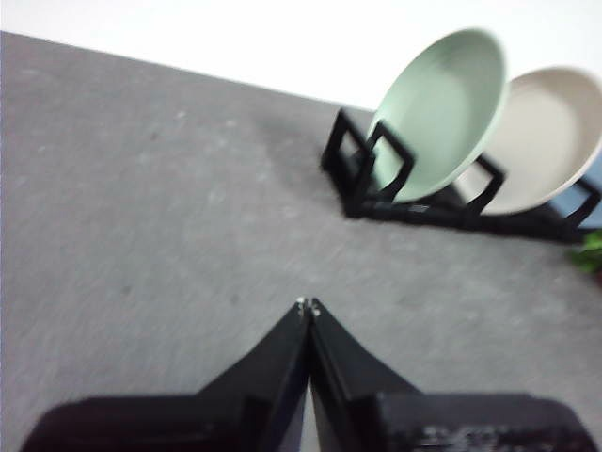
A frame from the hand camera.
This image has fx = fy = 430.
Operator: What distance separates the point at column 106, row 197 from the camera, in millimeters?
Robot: 371 mm
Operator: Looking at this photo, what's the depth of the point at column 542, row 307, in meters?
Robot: 0.419 m
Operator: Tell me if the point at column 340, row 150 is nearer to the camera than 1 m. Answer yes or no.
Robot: yes
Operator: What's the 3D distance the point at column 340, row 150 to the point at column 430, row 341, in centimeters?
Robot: 26.9 cm
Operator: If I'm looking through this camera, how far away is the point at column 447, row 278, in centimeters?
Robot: 41.9 cm
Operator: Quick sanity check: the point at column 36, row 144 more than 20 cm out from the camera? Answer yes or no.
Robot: yes
